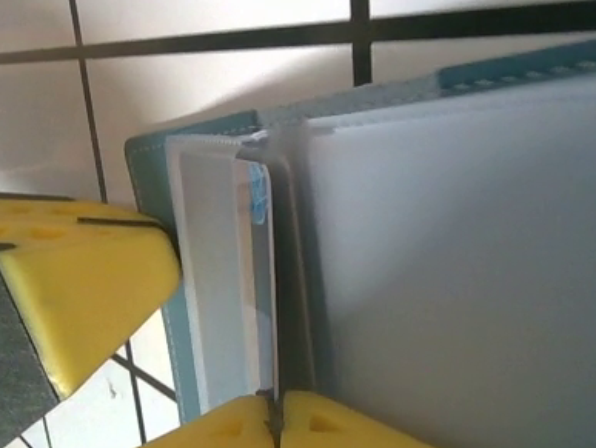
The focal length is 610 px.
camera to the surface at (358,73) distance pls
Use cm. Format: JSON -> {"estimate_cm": 10.0}
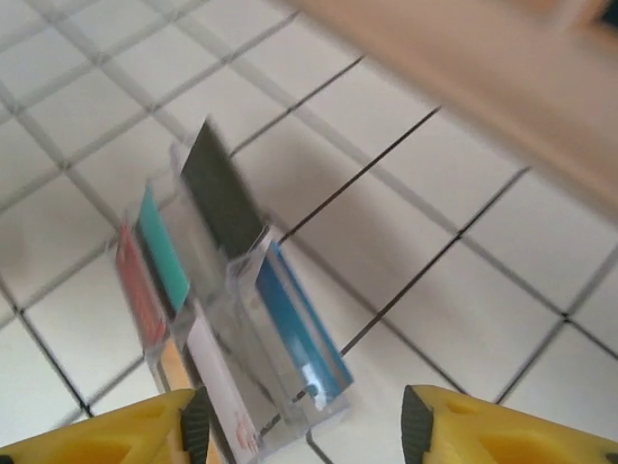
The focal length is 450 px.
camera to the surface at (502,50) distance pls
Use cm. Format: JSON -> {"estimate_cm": 38.8}
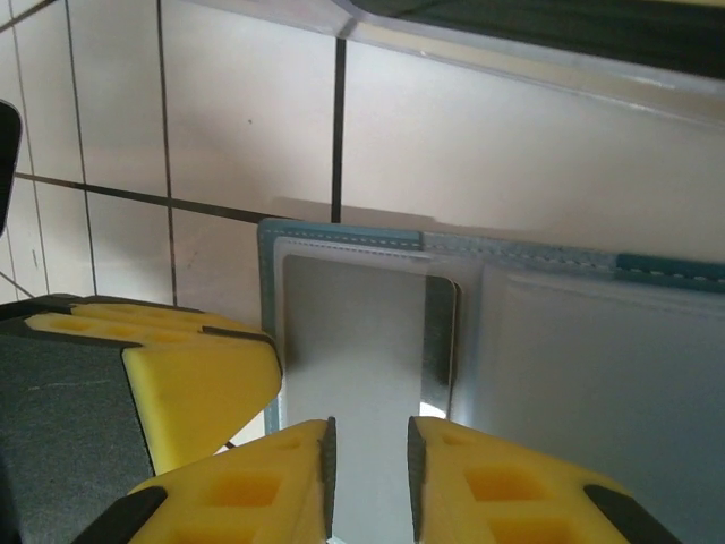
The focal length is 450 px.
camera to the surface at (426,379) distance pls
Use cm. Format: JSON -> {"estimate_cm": 11.2}
